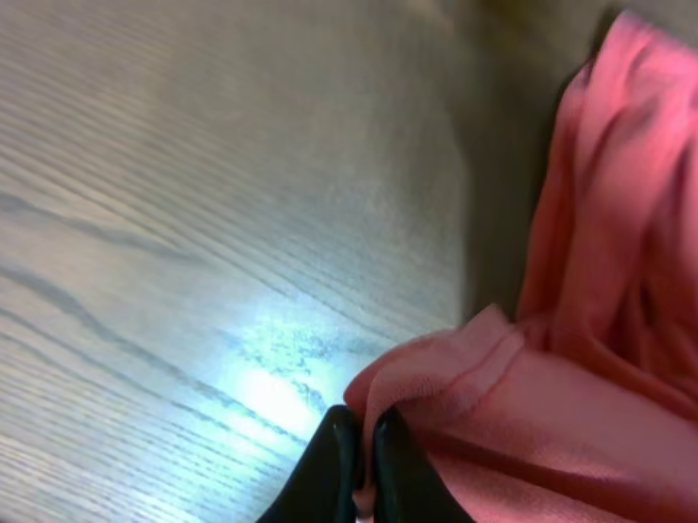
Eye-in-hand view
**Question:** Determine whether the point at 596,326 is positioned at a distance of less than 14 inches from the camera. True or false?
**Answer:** True

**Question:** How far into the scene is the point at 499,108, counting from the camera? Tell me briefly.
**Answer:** Maybe 10.7 inches.

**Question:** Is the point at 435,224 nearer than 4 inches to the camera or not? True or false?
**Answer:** False

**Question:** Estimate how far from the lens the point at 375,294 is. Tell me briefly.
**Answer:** About 11.0 inches.

